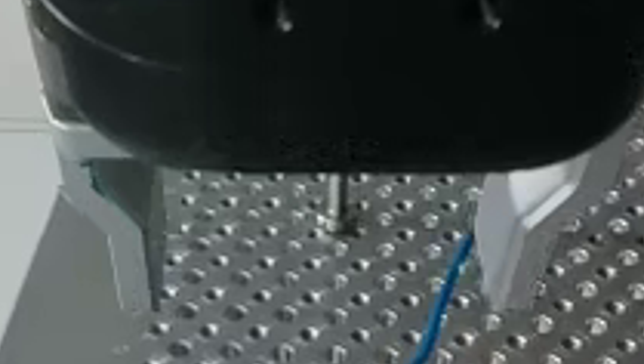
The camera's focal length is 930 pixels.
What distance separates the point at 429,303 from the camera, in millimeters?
382 millimeters.
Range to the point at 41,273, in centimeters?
39.2 centimeters.
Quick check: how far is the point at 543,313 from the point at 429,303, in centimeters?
4.4 centimeters.
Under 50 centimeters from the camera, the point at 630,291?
Yep.
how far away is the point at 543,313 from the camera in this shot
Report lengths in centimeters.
37.9 centimeters.
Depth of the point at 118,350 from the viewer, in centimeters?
36.0 centimeters.
